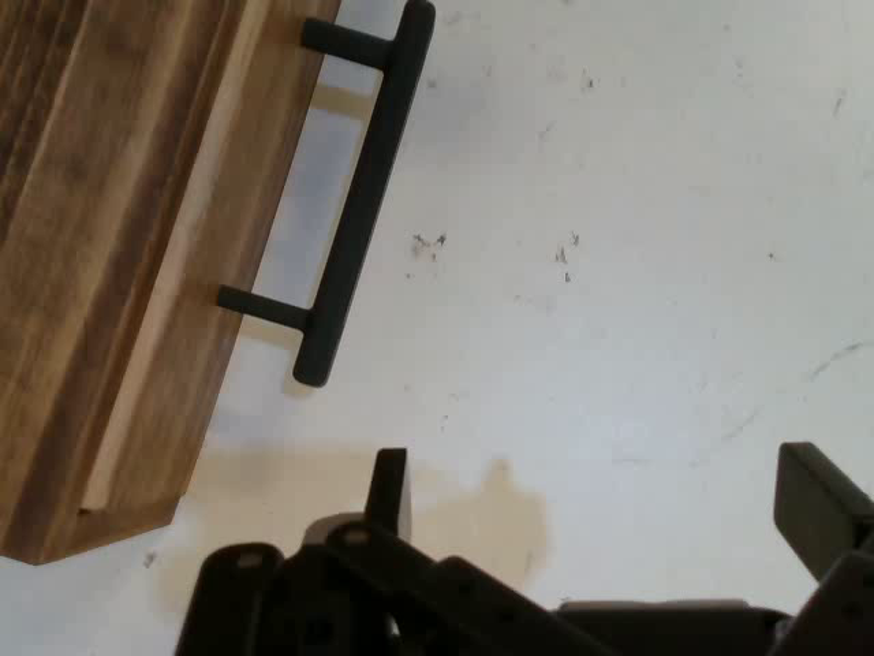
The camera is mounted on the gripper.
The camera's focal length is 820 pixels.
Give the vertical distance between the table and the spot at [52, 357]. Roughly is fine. ~14cm
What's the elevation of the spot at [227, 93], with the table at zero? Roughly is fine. ~12cm
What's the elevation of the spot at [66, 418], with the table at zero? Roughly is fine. ~13cm
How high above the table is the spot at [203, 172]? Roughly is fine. ~12cm
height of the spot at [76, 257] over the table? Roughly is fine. ~14cm
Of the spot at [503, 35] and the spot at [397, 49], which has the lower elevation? the spot at [503, 35]
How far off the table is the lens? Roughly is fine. ~42cm
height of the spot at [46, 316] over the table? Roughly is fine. ~14cm
